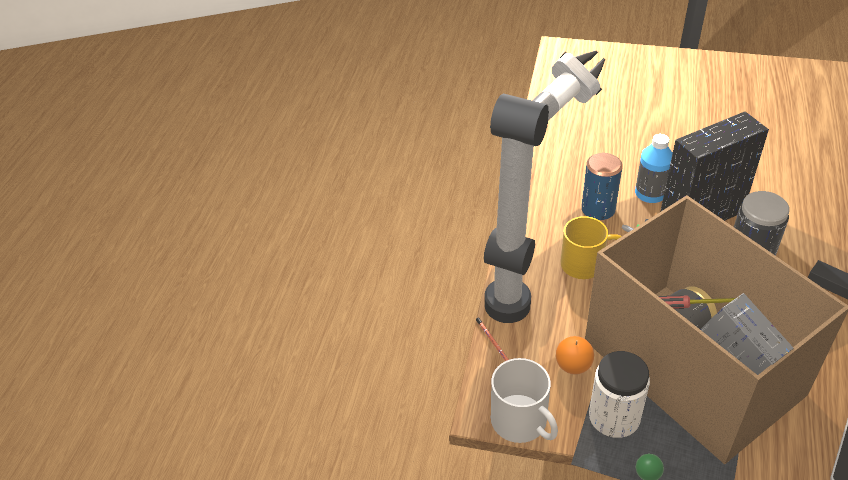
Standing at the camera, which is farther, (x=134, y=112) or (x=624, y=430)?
(x=134, y=112)

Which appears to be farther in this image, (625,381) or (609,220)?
(609,220)

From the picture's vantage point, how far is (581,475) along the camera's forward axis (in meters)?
2.248

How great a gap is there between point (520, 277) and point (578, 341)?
145 millimetres

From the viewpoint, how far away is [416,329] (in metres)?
2.603

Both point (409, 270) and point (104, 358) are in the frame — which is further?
point (409, 270)

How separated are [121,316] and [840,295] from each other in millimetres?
2030

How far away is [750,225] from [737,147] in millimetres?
138

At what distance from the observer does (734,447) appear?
1.292 metres

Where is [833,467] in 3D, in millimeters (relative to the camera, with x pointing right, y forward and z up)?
(611, 1303, -339)

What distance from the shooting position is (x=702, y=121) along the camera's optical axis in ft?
6.180

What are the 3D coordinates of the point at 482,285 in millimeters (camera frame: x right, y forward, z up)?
(182, 2713, -141)

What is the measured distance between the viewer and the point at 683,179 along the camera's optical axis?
1.552m

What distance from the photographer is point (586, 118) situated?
1.908 m

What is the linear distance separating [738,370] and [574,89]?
63.0 centimetres

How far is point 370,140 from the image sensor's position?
10.593 ft

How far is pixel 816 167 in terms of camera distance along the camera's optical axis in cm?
176.6
